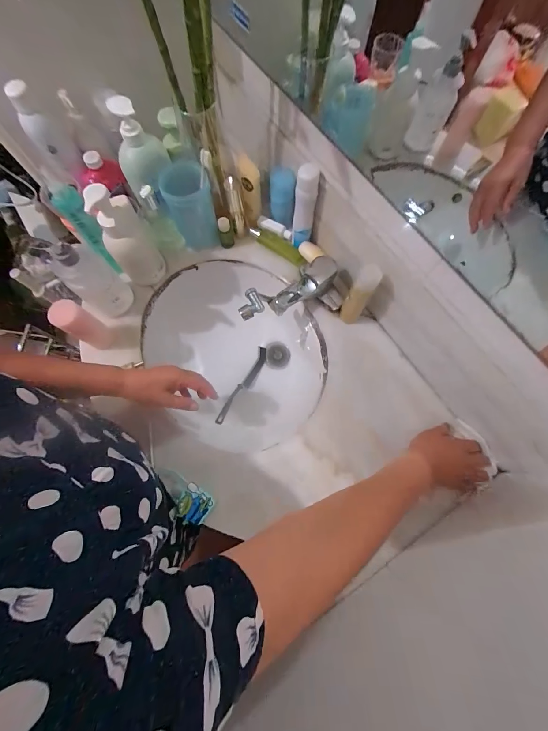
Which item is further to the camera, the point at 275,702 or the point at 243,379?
the point at 243,379

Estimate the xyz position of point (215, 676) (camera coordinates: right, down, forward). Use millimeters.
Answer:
(-34, 179, 166)

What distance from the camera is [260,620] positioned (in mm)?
198

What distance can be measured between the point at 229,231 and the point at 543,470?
661 mm

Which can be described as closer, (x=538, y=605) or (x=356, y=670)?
(x=538, y=605)

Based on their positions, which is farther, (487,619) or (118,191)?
(118,191)

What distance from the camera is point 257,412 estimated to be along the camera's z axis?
25.53 inches

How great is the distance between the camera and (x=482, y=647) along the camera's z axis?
11.12 inches

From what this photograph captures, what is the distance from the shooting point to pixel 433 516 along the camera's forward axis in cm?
46.8

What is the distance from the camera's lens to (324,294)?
1.848ft

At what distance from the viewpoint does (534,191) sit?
615 millimetres

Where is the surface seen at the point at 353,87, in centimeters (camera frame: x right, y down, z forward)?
(15.3, -53.7, 55.6)

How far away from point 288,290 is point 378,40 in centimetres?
61.6

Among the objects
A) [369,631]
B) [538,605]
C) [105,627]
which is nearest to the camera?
[105,627]

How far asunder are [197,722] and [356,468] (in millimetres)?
398

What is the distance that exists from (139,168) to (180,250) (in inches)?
5.97

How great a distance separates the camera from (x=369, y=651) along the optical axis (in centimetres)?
34.0

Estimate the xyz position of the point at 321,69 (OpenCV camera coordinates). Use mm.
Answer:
(85, -534, 518)

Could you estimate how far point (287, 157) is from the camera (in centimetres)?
52.1

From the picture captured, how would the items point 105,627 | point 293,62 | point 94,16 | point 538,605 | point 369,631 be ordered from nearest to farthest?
1. point 105,627
2. point 538,605
3. point 369,631
4. point 94,16
5. point 293,62

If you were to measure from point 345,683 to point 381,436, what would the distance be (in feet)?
1.05

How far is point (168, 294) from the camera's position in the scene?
650mm

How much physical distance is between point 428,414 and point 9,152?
103.5cm
